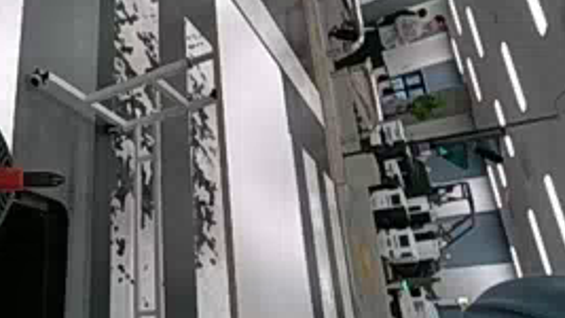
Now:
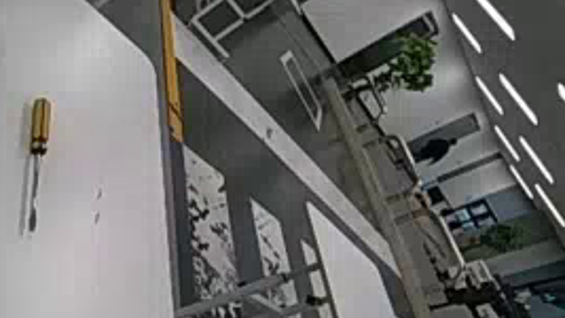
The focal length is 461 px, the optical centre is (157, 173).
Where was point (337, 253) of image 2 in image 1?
[237, 37]
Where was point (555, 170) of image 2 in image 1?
[487, 43]
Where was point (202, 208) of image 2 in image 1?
[130, 13]
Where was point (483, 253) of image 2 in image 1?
[405, 120]
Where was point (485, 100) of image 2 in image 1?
out of view
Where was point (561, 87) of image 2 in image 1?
out of view
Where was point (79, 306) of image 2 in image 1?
out of view
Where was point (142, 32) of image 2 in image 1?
out of view
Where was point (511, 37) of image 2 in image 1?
out of view
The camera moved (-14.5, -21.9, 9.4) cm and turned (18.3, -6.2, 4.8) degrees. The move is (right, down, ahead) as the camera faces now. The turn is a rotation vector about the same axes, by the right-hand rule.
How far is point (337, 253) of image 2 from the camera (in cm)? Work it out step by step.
Match in image 1: (237, 37)
Lens distortion: small
Corrected for the turn = (237, 37) rotated by (-18.3, 6.2, -4.8) degrees = (280, 179)
Shift in y = 179 - 253 = -74 px
Pixels from centre = 179 - 173 = 6 px
Depth = (focal length * move down - pixels from centre * move ahead) / shift = (461 * (-21.9) - 6 * 9.4) / (-74) = (-10095.9 - 56.4) / (-74) = -10152.3 / (-74) = 137.2 cm
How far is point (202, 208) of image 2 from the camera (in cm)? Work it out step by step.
Match in image 1: (130, 13)
Lens distortion: small
Corrected for the turn = (130, 13) rotated by (-18.3, 6.2, -4.8) degrees = (174, 167)
Shift in y = 167 - 208 = -41 px
Pixels from centre = 167 - 173 = -6 px
Depth = (focal length * move down - pixels from centre * move ahead) / shift = (461 * (-21.9) - (-6) * 9.4) / (-41) = (-10095.9 - (-56.4)) / (-41) = -10039.5 / (-41) = 244.9 cm
